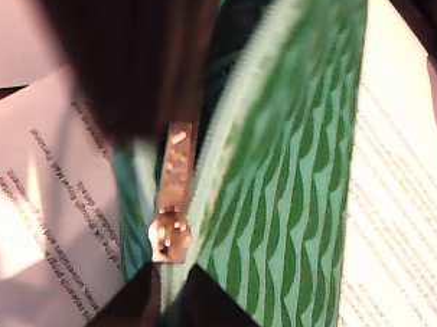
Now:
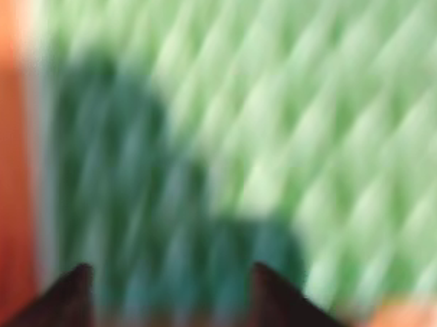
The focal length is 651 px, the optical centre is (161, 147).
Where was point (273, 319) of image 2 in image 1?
on the gripper
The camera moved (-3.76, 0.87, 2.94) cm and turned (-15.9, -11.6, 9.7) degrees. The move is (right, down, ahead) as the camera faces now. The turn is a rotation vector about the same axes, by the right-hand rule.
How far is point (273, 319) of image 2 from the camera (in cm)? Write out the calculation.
Same point in image 1: it moves with the camera, so can't triangulate
Estimated depth ≈ 11.2 cm
